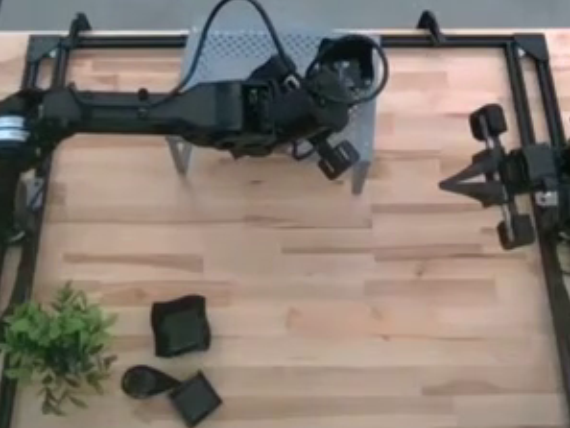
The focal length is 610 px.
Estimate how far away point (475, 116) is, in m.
0.834
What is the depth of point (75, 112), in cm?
67.4
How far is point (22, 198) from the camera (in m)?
0.924
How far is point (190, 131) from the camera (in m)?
0.677
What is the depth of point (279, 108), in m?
0.684
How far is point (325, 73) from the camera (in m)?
0.767
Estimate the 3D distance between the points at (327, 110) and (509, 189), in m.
0.281
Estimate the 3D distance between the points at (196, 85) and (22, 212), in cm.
40.1
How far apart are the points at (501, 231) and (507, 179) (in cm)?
7.5
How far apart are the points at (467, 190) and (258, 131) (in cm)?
29.5
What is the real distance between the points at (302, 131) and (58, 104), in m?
0.272
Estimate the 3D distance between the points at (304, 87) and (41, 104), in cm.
29.1
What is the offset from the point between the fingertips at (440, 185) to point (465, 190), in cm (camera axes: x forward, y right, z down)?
-0.7, 3.0, 0.7
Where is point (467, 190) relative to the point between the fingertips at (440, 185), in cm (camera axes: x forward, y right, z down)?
-0.8, 3.3, 0.7
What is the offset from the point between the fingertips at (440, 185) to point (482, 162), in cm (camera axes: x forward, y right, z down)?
-0.5, 5.4, -3.0
